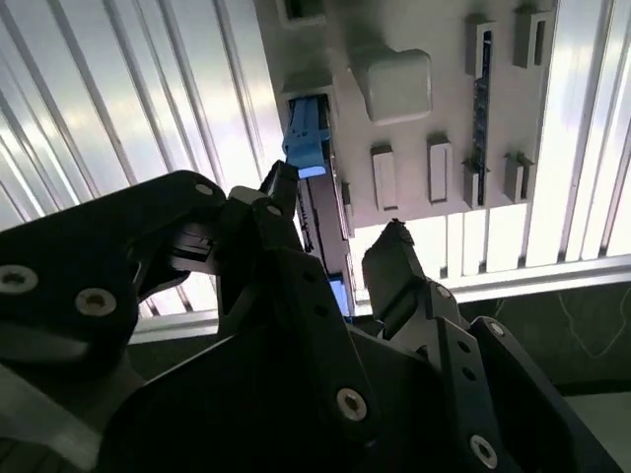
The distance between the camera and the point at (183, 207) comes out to 9 centimeters.
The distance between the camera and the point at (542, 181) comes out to 36 centimeters.
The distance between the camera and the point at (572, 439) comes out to 8 centimeters.
